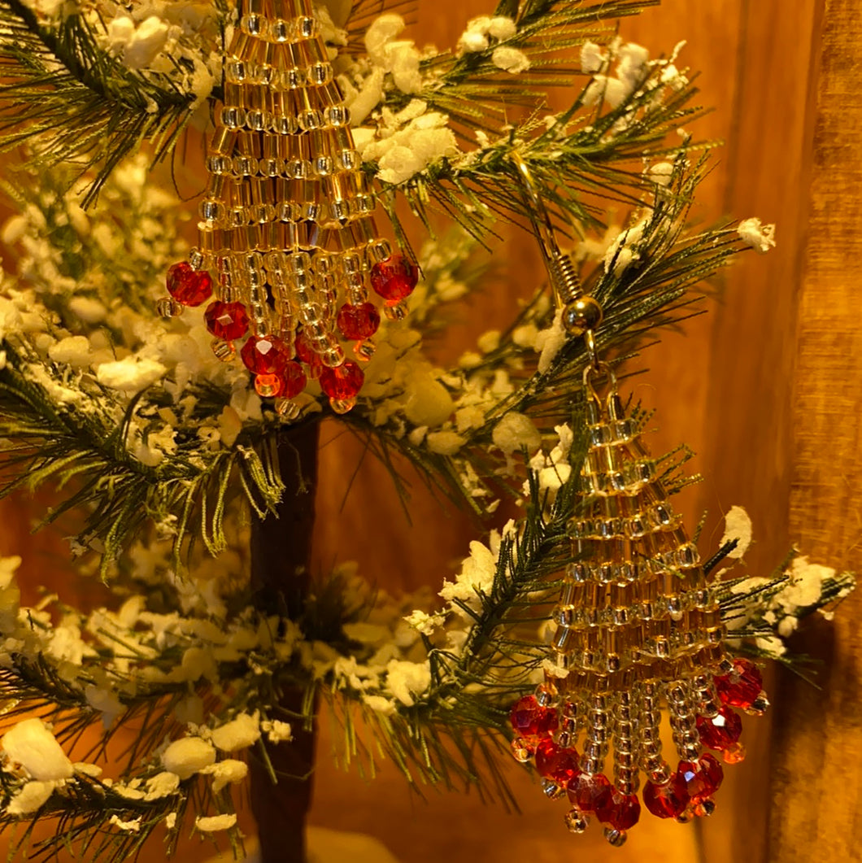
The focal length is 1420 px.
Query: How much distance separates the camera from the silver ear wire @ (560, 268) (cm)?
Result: 12.7 centimeters
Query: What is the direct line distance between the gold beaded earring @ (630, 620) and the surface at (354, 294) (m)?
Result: 0.038 meters
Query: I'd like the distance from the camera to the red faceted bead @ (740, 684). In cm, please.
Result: 12.9 centimeters
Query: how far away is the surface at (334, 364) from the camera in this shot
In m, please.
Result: 0.128 meters
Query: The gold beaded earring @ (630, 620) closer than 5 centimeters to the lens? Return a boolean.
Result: false
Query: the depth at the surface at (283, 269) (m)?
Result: 0.126 meters
